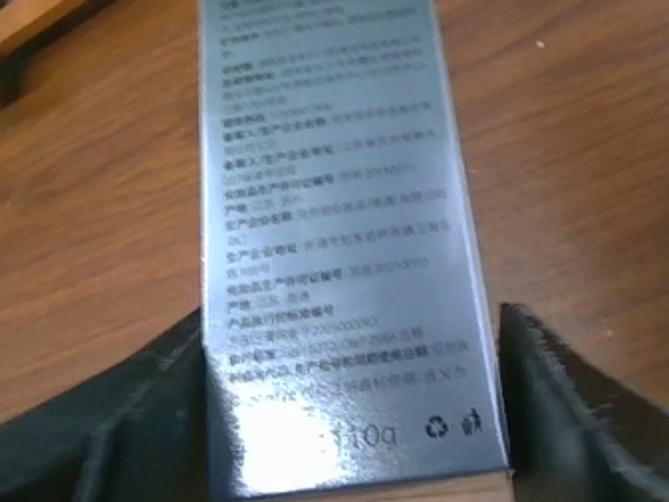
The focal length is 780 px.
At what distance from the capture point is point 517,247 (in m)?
0.250

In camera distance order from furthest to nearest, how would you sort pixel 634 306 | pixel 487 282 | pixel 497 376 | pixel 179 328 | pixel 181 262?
pixel 181 262
pixel 487 282
pixel 634 306
pixel 179 328
pixel 497 376

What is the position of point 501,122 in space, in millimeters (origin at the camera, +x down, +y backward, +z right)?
(-44, -261, 58)

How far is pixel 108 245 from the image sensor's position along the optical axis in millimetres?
359

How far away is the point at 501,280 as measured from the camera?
0.251m

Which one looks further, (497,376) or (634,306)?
(634,306)

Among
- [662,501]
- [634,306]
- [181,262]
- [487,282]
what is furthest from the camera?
[181,262]

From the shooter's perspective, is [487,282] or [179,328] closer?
[179,328]

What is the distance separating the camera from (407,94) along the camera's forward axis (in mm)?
128

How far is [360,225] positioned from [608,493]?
60 mm

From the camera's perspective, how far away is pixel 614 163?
0.776ft

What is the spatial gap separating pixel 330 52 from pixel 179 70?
238 mm

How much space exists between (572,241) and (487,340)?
13.9cm

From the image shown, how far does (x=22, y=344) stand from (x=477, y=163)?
0.237 metres

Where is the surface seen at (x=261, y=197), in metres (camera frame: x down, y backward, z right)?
(-0.009, -0.127, -0.012)

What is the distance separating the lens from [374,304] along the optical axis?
0.117 m

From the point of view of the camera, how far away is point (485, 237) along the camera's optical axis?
0.257 metres

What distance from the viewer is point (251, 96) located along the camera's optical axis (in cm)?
13.3

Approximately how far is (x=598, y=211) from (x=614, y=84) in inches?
1.67

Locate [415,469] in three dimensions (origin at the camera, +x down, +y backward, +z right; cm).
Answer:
(3.0, -10.8, 1.1)

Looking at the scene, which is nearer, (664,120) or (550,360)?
(550,360)

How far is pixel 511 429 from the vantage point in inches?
5.18
